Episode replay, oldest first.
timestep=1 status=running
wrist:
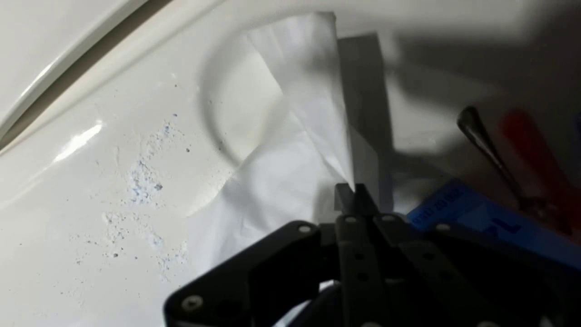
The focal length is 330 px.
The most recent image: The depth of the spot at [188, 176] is 23.0 cm.
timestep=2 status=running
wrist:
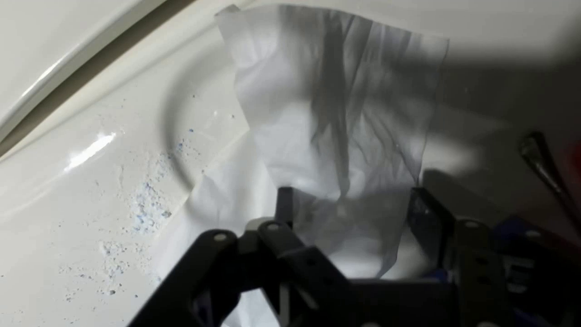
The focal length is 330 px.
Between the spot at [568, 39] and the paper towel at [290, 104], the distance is 18.7 cm.
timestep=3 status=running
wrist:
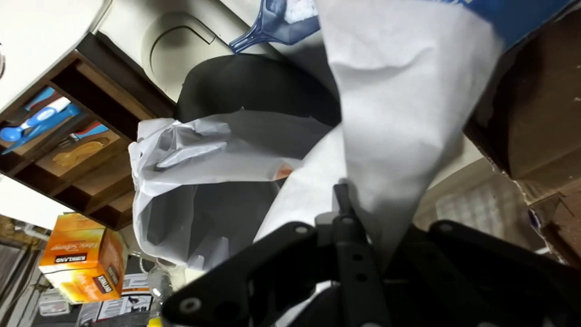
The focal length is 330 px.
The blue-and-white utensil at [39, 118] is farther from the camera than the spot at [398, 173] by 37.2 cm.
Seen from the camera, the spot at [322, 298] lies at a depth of 9.1 cm.
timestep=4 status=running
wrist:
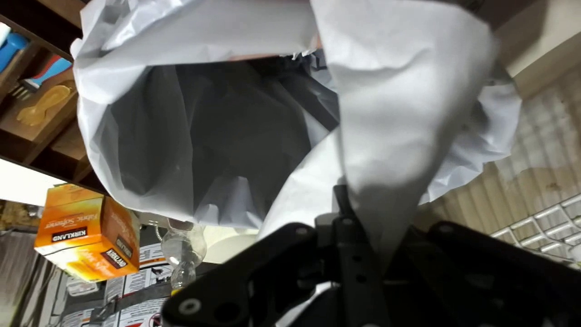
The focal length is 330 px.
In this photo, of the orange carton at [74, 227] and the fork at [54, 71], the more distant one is the orange carton.
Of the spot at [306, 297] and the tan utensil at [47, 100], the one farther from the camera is the tan utensil at [47, 100].
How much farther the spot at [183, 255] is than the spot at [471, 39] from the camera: 42.1 cm.
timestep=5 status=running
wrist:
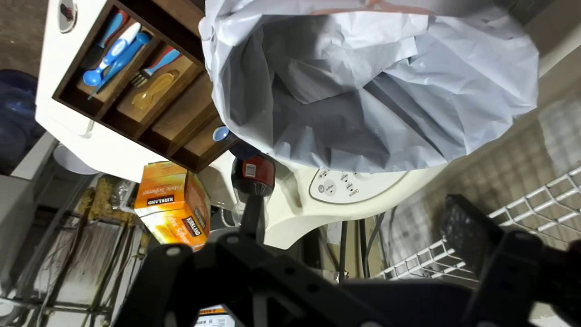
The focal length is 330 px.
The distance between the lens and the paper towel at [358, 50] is 42.1 cm.
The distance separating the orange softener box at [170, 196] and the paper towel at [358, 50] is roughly 47.6 cm.
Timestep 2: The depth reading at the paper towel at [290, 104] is 16.3 cm.
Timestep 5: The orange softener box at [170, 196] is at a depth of 68.7 cm.
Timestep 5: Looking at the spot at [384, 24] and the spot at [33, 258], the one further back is the spot at [33, 258].
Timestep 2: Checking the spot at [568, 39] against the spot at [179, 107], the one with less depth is the spot at [179, 107].
